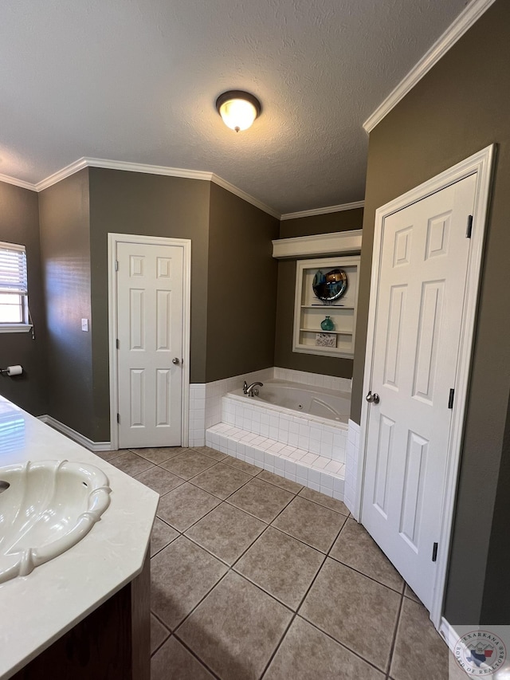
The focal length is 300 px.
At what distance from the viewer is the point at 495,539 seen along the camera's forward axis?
112 centimetres

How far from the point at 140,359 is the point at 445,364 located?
2.44 m

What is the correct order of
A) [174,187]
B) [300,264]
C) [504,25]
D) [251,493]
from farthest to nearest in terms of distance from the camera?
1. [300,264]
2. [174,187]
3. [251,493]
4. [504,25]

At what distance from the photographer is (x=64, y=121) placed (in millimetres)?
2023

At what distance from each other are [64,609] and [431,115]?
86.3 inches

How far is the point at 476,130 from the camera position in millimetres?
1206

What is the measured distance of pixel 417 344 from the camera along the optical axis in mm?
1492

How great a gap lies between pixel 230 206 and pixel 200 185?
39 centimetres

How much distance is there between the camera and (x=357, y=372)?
2.02 metres

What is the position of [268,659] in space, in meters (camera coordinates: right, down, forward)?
(0.06, 1.28, 1.18)

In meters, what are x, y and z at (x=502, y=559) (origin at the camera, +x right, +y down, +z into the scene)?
(0.93, 0.82, 1.11)

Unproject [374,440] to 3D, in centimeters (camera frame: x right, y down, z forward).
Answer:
(73, 62, 182)

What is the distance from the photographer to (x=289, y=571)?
158cm

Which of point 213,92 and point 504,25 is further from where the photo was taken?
point 213,92

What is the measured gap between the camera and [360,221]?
327 cm

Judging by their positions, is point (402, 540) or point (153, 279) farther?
point (153, 279)

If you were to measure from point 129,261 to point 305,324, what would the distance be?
2197mm

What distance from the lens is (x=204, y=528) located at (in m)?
1.87

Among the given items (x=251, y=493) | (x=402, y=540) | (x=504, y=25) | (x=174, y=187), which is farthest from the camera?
(x=174, y=187)

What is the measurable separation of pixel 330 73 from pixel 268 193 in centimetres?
158

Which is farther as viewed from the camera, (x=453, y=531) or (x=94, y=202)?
(x=94, y=202)

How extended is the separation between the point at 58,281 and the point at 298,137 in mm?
2598

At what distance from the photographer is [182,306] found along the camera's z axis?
2814 millimetres
